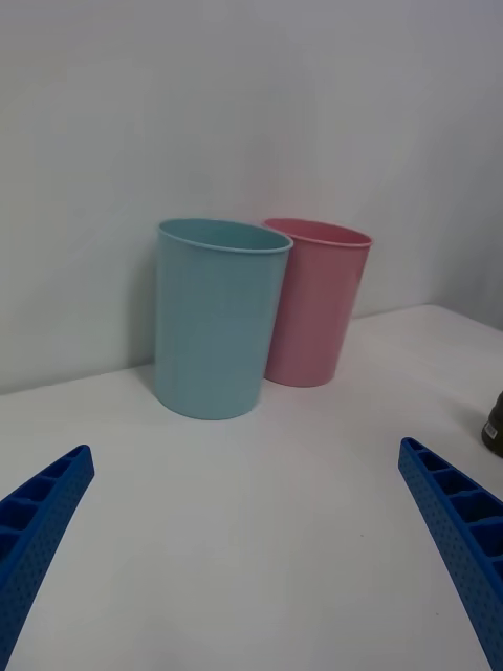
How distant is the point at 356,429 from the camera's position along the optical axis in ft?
1.735

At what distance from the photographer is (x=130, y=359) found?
59.2 cm

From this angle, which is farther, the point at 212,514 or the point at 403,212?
the point at 403,212

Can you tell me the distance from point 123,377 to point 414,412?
0.412 metres

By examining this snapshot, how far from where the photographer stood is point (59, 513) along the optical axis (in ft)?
0.384

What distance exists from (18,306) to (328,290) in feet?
1.252

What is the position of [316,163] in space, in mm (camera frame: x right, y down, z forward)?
(107, -279, 655)

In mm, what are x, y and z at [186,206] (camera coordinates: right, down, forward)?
(-86, -177, 552)

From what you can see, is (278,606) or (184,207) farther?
(184,207)

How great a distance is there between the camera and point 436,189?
2.828ft

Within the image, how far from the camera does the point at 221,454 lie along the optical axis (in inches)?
17.74

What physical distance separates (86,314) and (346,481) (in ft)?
1.225

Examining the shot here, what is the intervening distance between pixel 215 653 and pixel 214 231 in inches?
18.22

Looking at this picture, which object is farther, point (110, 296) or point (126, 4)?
point (110, 296)

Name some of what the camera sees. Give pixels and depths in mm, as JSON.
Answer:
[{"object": "light blue bin", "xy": [216, 320], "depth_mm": 450}]

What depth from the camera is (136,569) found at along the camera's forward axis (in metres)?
0.313

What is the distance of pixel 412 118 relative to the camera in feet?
2.450

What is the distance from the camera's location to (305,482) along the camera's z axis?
428mm
